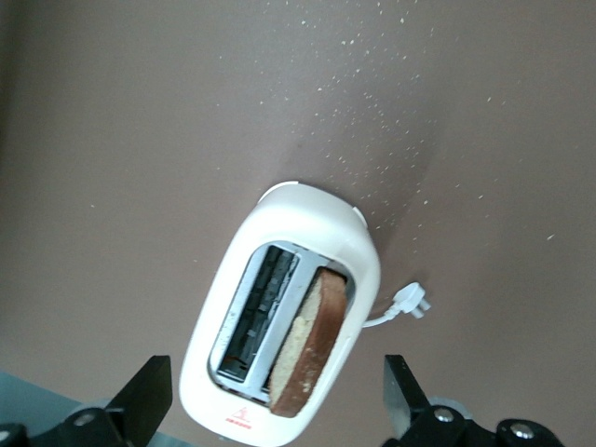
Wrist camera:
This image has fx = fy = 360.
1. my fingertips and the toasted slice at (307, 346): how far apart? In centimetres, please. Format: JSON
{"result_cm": 7.1}
